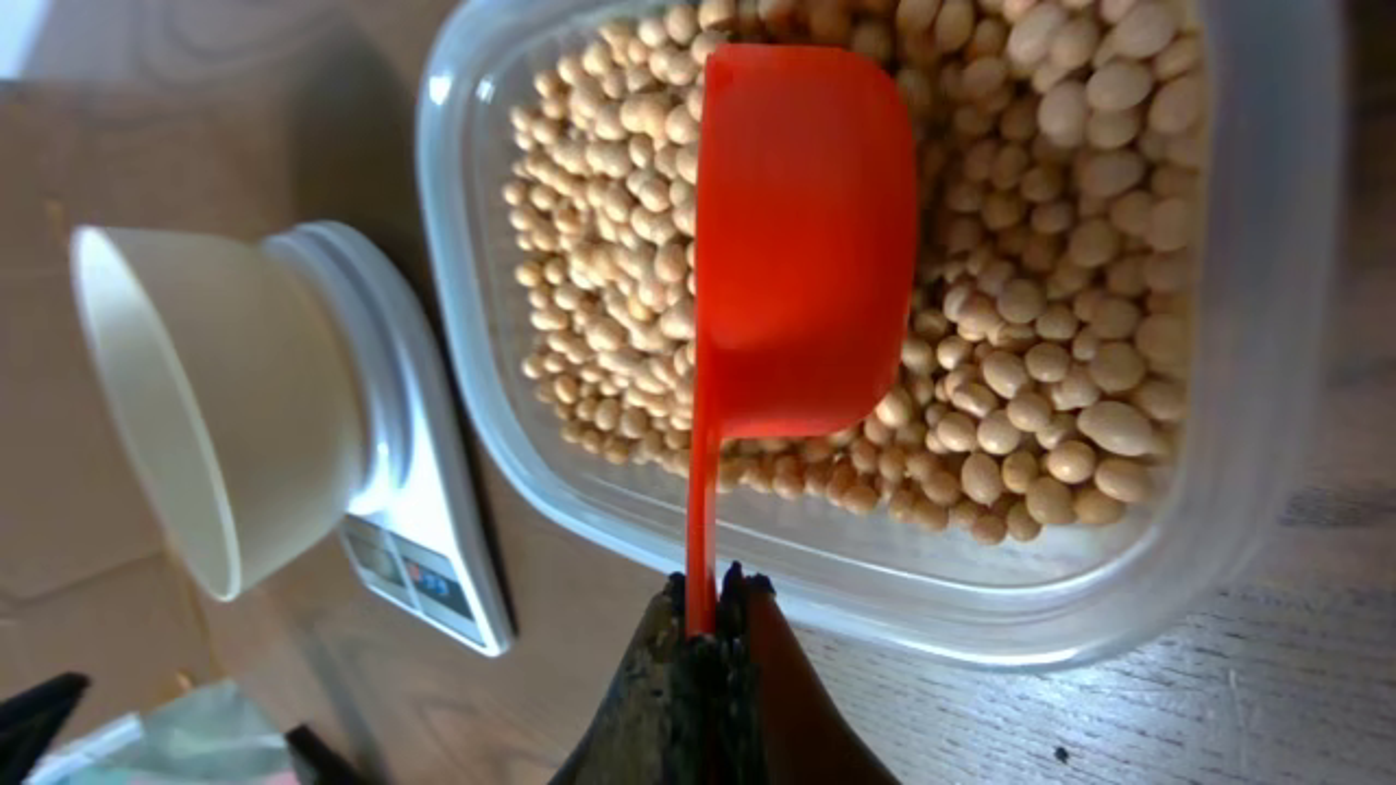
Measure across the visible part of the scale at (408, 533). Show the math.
True size ≈ 21.8 cm
Edges: (330, 224), (438, 628)
Size in the image = √((438 − 330)² + (628 − 224)²) = 418 px
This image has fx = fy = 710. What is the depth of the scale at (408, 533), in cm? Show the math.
Distance = focal length × true size / size in the image = 710 × 21.8 / 418 = 37.0 cm
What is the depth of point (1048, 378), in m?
0.10
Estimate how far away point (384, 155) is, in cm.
31.2
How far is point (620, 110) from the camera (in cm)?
14.5
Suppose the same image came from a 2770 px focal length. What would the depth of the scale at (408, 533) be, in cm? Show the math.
Distance = focal length × true size / size in the image = 2770 × 21.8 / 418 = 144.5 cm
